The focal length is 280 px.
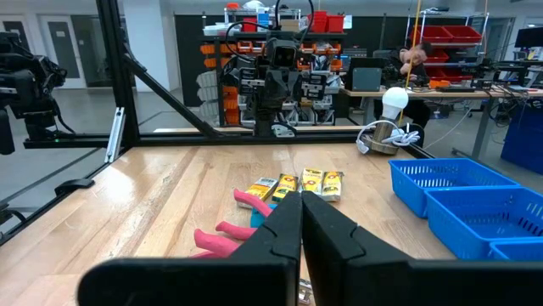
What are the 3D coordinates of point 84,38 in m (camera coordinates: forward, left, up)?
(4.078, 2.827, 1.748)

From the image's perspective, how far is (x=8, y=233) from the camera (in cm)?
38.1

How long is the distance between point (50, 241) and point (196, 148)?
393 millimetres

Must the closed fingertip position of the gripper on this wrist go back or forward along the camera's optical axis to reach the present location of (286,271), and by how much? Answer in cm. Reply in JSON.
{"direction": "back", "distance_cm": 7.4}

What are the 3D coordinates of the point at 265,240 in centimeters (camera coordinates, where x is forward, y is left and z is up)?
(6.5, 0.2, -2.0)

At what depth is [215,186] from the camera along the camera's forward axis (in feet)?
1.711

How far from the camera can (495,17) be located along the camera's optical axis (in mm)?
3663

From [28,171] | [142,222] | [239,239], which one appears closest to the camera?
[239,239]

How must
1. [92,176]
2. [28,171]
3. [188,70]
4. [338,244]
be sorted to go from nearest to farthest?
[338,244] → [92,176] → [28,171] → [188,70]

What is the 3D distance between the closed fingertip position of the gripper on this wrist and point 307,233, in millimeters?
22

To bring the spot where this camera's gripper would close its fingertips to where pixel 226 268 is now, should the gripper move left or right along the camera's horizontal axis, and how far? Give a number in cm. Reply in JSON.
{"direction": "left", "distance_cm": 1.6}

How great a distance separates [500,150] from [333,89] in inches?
92.87

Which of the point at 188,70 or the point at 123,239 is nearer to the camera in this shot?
the point at 123,239

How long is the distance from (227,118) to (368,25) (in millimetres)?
2611

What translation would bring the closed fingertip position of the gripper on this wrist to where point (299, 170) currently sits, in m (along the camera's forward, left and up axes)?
(0.478, -0.047, -0.013)

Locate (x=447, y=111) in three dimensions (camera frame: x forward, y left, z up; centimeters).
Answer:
(353.3, -226.4, 56.5)

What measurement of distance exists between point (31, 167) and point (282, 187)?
2.999 m

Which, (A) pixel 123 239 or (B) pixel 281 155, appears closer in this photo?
(A) pixel 123 239

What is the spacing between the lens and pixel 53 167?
2481 millimetres

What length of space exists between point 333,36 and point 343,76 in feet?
1.037

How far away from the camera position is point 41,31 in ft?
13.094

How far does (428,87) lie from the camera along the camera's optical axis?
7.478 ft

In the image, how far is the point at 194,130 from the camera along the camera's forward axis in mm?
790

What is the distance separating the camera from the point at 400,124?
67.0 cm

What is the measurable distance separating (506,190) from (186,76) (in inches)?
142.63

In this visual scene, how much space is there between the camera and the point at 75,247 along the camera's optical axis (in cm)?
35.7

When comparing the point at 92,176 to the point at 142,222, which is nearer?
the point at 142,222
